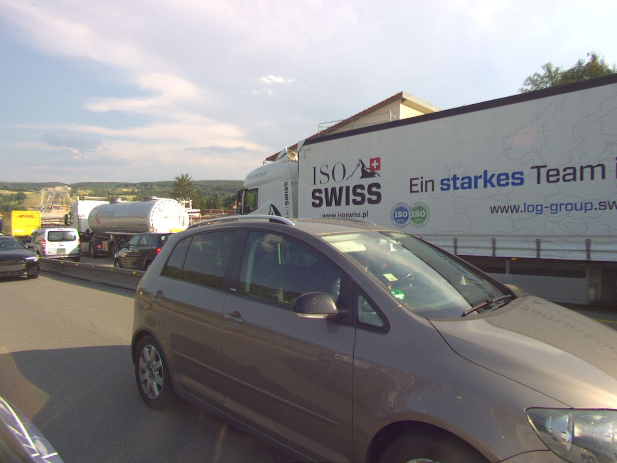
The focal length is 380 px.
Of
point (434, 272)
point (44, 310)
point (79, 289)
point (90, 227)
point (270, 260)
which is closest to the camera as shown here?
point (434, 272)

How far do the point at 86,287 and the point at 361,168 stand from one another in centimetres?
834

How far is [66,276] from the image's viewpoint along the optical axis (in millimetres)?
13813

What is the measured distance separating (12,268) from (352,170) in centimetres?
1137

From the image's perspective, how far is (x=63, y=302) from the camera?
8575 millimetres

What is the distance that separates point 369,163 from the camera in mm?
9598

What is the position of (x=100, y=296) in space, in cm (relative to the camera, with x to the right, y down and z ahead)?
(-494, 150, 939)

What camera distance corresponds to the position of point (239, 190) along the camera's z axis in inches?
514

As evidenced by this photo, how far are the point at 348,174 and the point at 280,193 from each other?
2650 mm

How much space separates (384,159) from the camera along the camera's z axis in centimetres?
929

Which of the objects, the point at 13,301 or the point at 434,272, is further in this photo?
the point at 13,301

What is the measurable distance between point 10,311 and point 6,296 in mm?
2477

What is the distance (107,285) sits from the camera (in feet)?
37.0

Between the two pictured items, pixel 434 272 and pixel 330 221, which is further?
pixel 330 221

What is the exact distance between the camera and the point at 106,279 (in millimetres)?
11409

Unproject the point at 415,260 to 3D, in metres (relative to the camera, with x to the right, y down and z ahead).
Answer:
(0.90, 0.23, 3.20)

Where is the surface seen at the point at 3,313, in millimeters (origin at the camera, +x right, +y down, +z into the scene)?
(-5794, 1509, 7582)

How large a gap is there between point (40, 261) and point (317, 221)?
16941 mm

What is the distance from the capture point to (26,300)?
353 inches

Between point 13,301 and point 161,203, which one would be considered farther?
point 161,203

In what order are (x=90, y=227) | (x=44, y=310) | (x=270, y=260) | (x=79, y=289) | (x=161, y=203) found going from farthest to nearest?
(x=90, y=227), (x=161, y=203), (x=79, y=289), (x=44, y=310), (x=270, y=260)

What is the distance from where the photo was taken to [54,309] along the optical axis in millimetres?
7888

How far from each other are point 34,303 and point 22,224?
44.1 m
